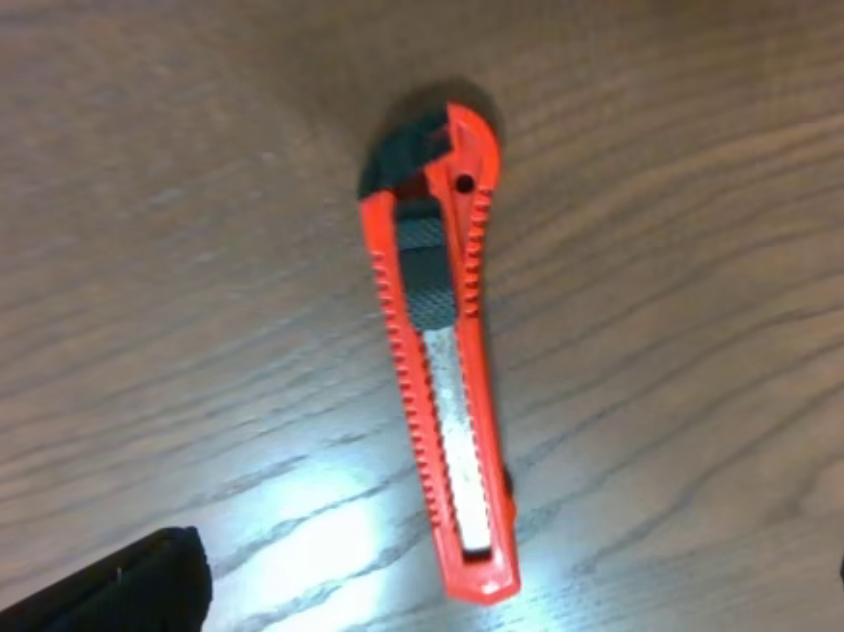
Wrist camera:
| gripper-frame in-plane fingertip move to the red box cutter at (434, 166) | left: 1.8cm and up: 4.6cm |
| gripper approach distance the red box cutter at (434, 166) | 9.2cm |
